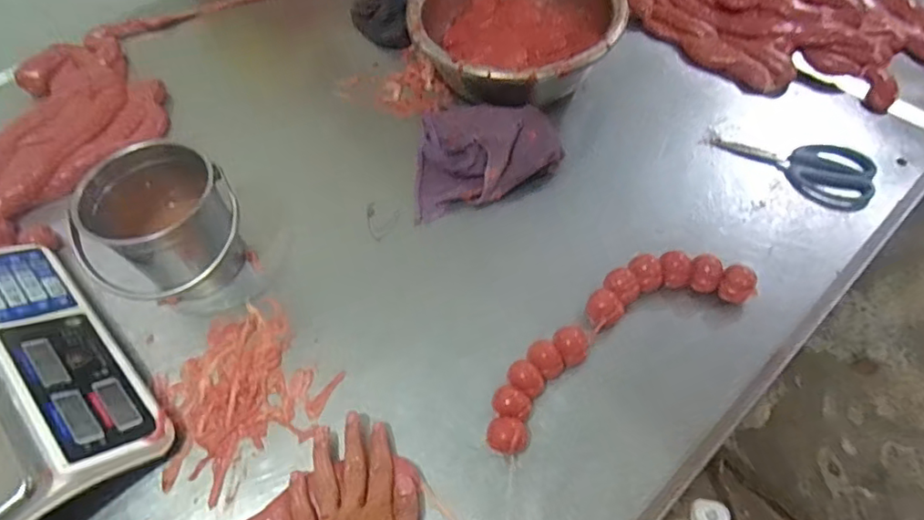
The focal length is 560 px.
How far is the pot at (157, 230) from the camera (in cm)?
62.0
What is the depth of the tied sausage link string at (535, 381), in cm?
55.5
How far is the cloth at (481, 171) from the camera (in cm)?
71.7
